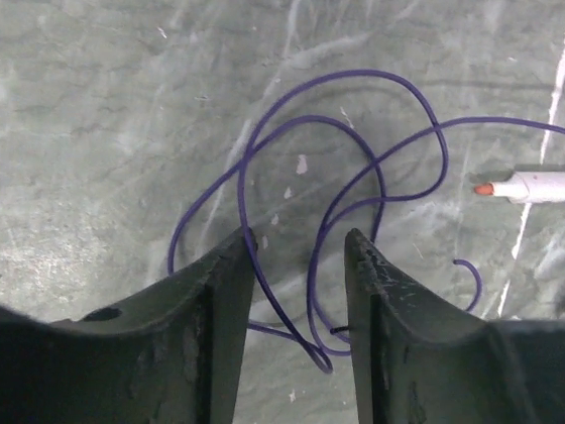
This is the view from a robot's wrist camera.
Could you estimate how far the marker @ <533, 187> is from the fingertips of the gripper? (Unit: inches) Reply in plain English.
About 3.7 inches from the marker @ <533, 187>.
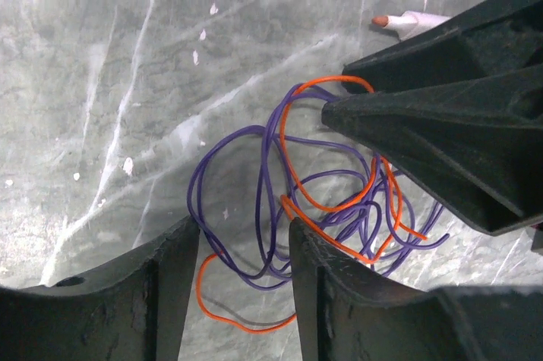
Could you estimate how far the marker @ <413, 23> is from the fingertips of the gripper? (Unit: inches) Reply in plain English.
About 4.8 inches from the marker @ <413, 23>.
